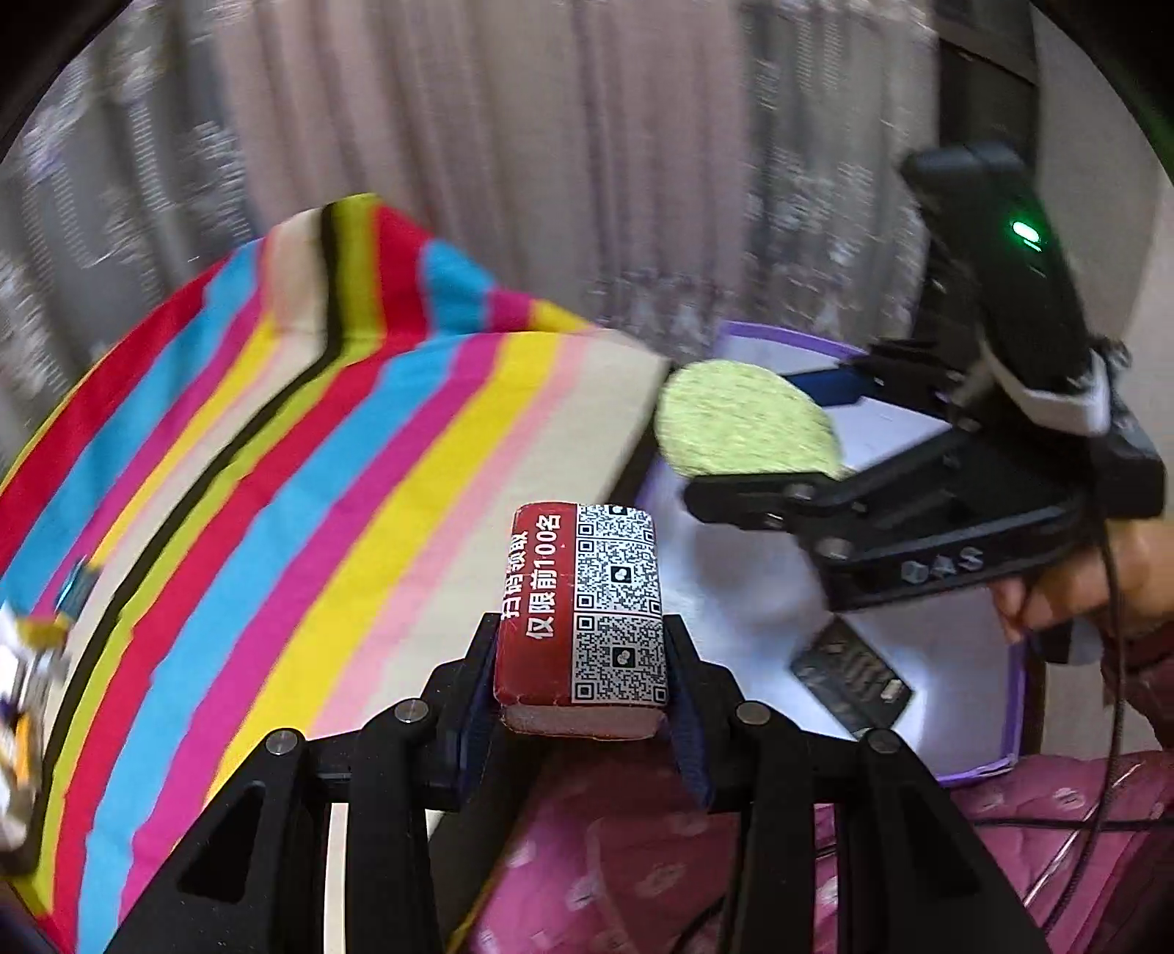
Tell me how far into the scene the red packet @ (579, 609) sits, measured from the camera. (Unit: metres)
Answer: 0.109
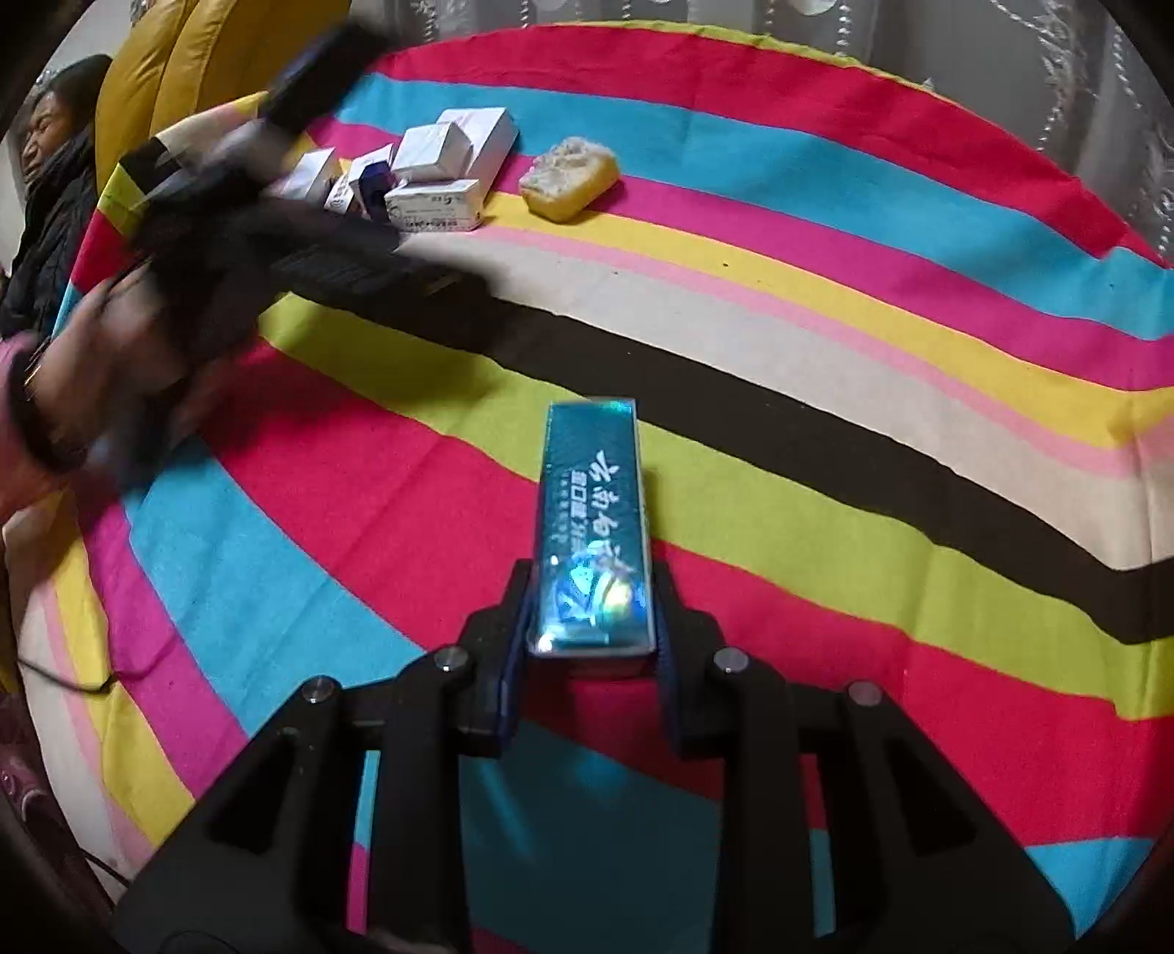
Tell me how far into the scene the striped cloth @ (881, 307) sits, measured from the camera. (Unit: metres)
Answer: 0.226
